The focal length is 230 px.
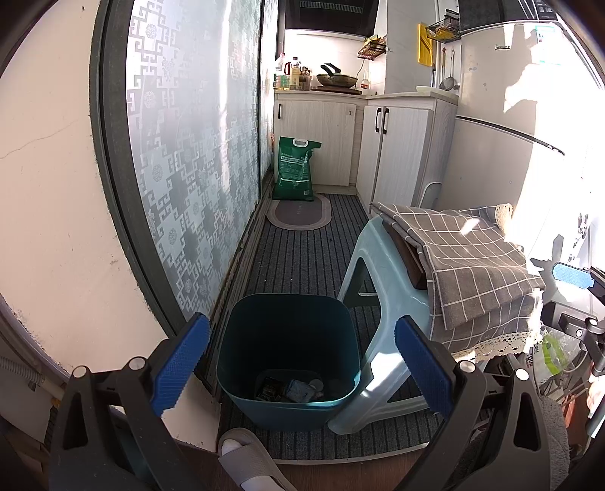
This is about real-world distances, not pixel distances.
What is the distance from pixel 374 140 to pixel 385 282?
1040 mm

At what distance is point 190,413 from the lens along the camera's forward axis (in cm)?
29.8

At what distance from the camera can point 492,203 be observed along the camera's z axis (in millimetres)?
395

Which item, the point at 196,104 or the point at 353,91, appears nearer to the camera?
the point at 196,104

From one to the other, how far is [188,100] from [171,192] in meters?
0.187

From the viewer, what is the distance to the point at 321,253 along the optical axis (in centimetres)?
104.4

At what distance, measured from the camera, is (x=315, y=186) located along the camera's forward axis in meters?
1.613

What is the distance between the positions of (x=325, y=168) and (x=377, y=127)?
1.881 feet

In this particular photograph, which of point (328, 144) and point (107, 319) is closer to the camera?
point (107, 319)

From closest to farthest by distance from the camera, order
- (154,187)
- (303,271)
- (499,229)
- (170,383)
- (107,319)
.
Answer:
(170,383) → (107,319) → (154,187) → (499,229) → (303,271)

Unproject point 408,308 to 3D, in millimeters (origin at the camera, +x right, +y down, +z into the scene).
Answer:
(134, 72, 260)

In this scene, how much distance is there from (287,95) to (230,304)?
1295mm

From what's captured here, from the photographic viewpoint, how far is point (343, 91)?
47.99 inches

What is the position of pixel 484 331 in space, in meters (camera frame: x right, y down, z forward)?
(0.251, 0.111, 0.228)

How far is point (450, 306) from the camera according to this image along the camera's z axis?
0.723ft

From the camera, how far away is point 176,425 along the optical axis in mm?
240

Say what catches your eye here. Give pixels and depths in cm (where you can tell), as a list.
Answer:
- frosted patterned sliding door (197, 159): 42.7 cm
- dark teal waste bin (289, 357): 55.9 cm
- green bag (295, 168): 142.2 cm
- pale plastic stool (382, 287): 33.1 cm
- green-and-clear wrapper (550, 351)

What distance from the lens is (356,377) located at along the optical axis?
318mm
